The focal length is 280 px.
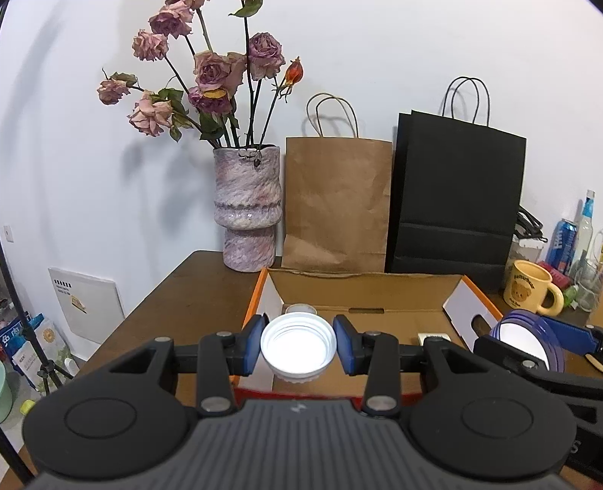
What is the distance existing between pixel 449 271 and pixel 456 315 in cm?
12.3

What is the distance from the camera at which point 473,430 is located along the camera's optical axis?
4.3 centimetres

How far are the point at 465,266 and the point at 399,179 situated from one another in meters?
0.21

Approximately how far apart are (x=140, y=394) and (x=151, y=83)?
72.0 cm

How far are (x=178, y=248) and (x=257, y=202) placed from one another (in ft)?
1.06

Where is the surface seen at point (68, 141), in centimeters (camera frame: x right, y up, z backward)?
(-71.8, 32.6, -61.0)

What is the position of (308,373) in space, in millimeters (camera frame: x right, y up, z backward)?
(3, -58, -119)

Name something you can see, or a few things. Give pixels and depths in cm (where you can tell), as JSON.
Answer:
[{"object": "white lid", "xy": [297, 347], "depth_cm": 13.0}, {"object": "brown paper bag", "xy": [336, 203], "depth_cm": 53.1}, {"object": "black paper bag", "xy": [457, 196], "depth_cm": 45.3}, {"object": "small white cap", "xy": [301, 309]}, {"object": "yellow mug", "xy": [528, 289], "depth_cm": 40.9}, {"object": "open cardboard box", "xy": [362, 291], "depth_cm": 43.4}]

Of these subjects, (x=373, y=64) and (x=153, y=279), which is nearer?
(x=373, y=64)

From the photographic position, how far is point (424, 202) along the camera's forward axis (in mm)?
466

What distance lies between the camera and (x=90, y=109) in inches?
22.37

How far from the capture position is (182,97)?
0.48m

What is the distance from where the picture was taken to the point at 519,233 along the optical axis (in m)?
0.45

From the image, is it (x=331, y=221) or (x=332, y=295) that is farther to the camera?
(x=331, y=221)

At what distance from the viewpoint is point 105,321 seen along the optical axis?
2.739 ft

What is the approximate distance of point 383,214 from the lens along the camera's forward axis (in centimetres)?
52.5

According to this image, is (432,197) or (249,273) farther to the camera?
(249,273)

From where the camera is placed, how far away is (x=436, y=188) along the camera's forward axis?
1.493ft
